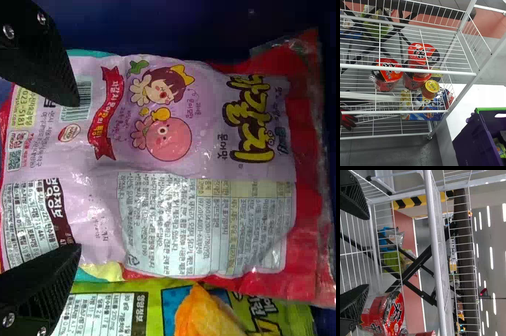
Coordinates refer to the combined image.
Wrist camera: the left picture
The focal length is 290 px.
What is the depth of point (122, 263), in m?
0.171
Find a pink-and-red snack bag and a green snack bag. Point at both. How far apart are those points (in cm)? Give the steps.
Pink-and-red snack bag: at (204, 161), depth ~ 16.5 cm
Green snack bag: at (263, 318), depth ~ 17.8 cm
Difference in the image plane ~ 10.4 cm
Depth difference = 17.8 - 16.5 = 1.3 cm
Distance = sqrt(difference in the image plane**2 + depth difference**2) = sqrt(10.4**2 + 1.3**2) = 10.5 cm
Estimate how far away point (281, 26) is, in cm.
18.8
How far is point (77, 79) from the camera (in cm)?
17.7
